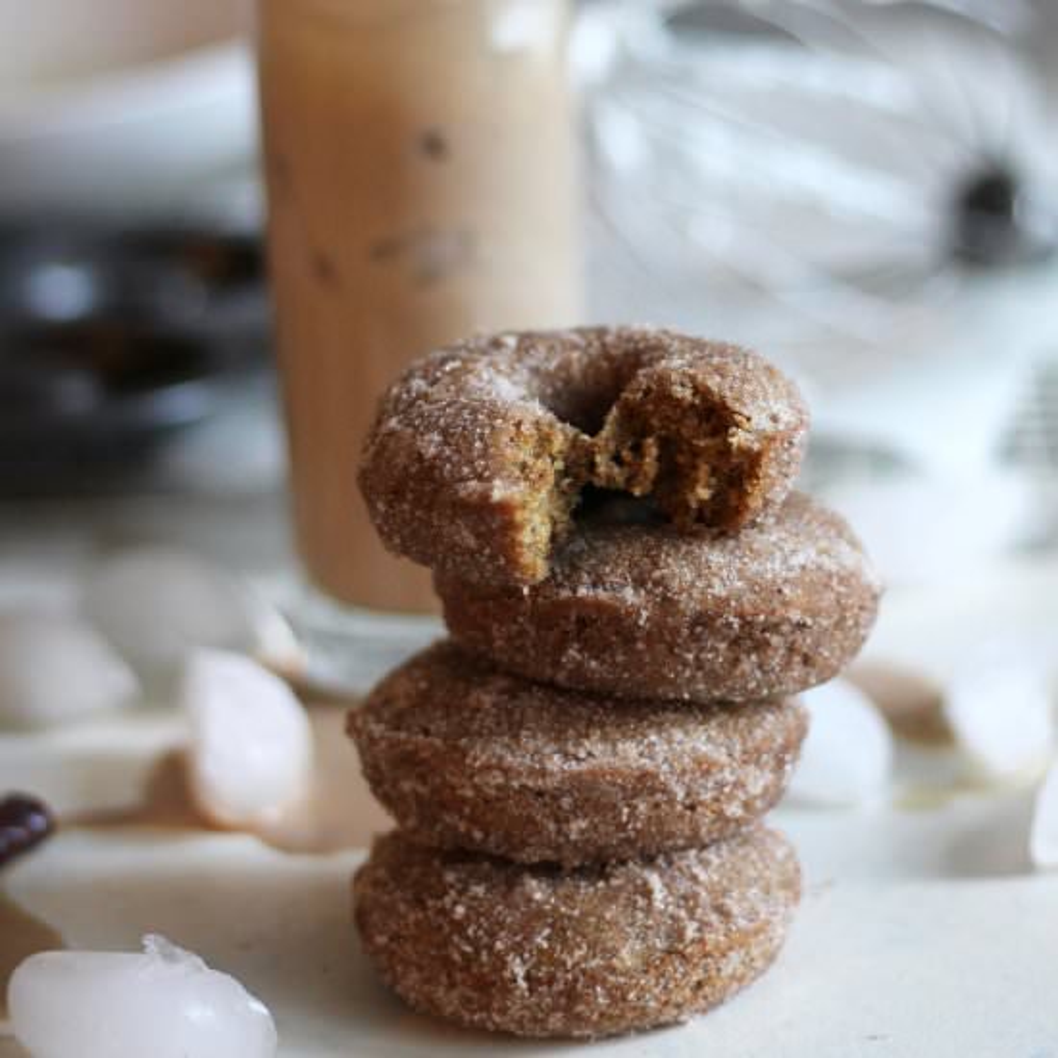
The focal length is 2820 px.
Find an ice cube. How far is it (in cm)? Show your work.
Position in the image: (245, 741)
Endpoints: (220, 651), (266, 824)
Size in the image = √((266 - 220)² + (824 - 651)²) = 179 px
Real size ≈ 3.5 cm
Distance = focal length · real size / size in the image = 2820 · 3.5 / 179 = 55.1 cm
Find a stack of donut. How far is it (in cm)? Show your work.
Position in the image: (593, 680)
Endpoints: (558, 1032), (628, 327)
Size in the image = √((628 - 558)² + (1032 - 327)²) = 708 px
Real size ≈ 11.4 cm
Distance = focal length · real size / size in the image = 2820 · 11.4 / 708 = 45.4 cm
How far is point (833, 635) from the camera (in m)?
0.46
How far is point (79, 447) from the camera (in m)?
0.71
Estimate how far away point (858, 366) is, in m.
0.73
